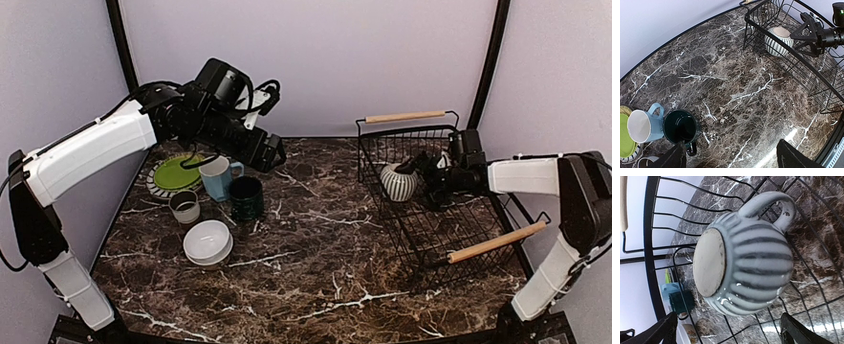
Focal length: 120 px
Guess how far the small handle seen at x=764, y=199 is from the lens. (Unit: centimetres) Digits only.
Answer:
7.8
Looking at this photo, is point x=797, y=297 or point x=780, y=320 farther from where the picture was taken?
Answer:
point x=797, y=297
Work out how far point x=648, y=282 is from the small handle seen at x=764, y=199. (Unit: centimetres) Digits only.
Answer:
17.1
Please report the distance between the lens and point x=648, y=282. (Unit: centimetres) Digits only.
Answer:
14.1
